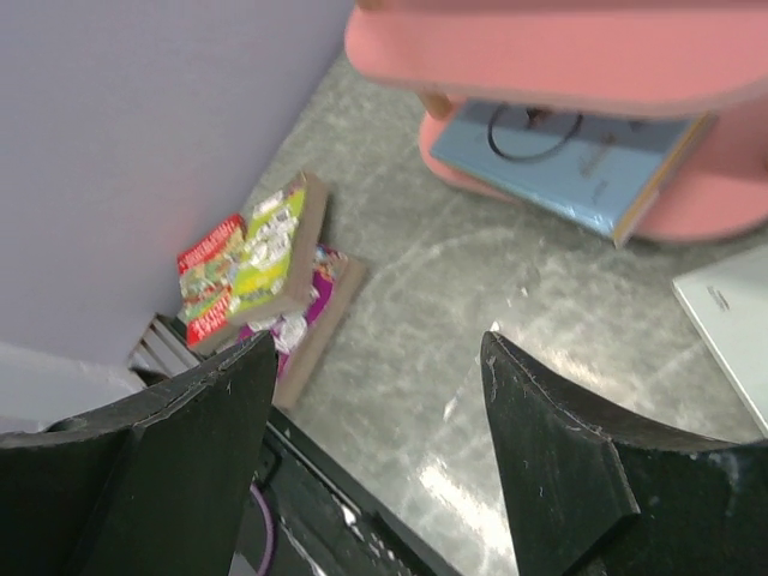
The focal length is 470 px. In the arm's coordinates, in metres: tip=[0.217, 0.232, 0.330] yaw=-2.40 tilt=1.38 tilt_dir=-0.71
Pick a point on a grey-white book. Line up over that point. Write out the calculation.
Grey-white book: pixel (732, 324)
Going straight down, the gripper lands at: (588, 458)
Gap right in the image ≈ 0.124 m
Gap up in the image ≈ 0.083 m
Image right, in the arm's axes = (cos(yaw), sin(yaw)) = (cos(-2.40), sin(-2.40)) = (-0.737, -0.675)
Image up, in the arm's axes = (-sin(yaw), cos(yaw)) = (0.675, -0.737)
Move = gap right × image right + gap up × image up = 0.124 × (-0.737, -0.675) + 0.083 × (0.675, -0.737) = (-0.035, -0.145) m
Goal = tip + move = (0.217, 0.232) + (-0.035, -0.145) = (0.182, 0.087) m
Length of the move = √((-0.035)² + (-0.145)²) = 0.149 m
Lined up before the move (within 0.02 m)? 0.149 ≥ 0.02, so no
